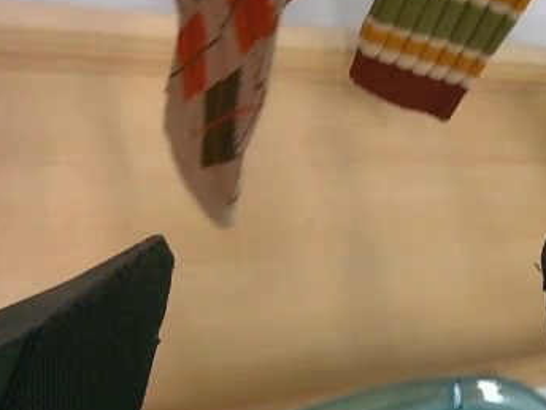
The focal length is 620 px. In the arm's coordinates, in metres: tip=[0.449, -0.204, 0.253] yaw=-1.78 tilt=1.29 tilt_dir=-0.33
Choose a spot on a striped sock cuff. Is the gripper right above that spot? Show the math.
Striped sock cuff: at (453, 24)
Spot straight below the gripper: (188, 348)
Offset right in the picture ≈ 0.100 m
Offset up in the picture ≈ 0.156 m
Picture right, in the arm's axes = (cos(yaw), sin(yaw)) = (cos(-1.78), sin(-1.78)) = (-0.208, -0.978)
Picture up, in the arm's axes = (-sin(yaw), cos(yaw)) = (0.978, -0.208)
Move = offset right × picture right + offset up × picture up = 0.100 × (-0.208, -0.978) + 0.156 × (0.978, -0.208) = (0.132, -0.130) m
Goal = tip + move = (0.449, -0.204) + (0.132, -0.130) = (0.581, -0.334) m
Length of the move = √(0.132² + (-0.130)²) = 0.185 m
Lined up (within 0.02 m)? 0.185 ≥ 0.02, so no
